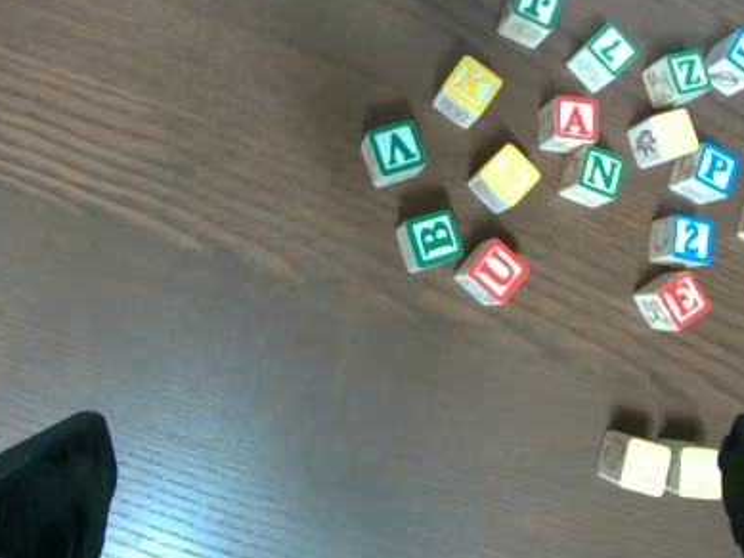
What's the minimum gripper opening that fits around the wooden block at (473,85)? 3 centimeters
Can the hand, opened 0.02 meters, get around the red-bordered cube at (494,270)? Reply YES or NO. NO
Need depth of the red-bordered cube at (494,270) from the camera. About 38 centimeters.
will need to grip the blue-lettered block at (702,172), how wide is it Roughly 4 centimeters.
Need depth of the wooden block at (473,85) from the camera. Roughly 40 centimeters from the viewpoint.
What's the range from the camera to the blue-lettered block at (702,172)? It's 42 centimeters away.
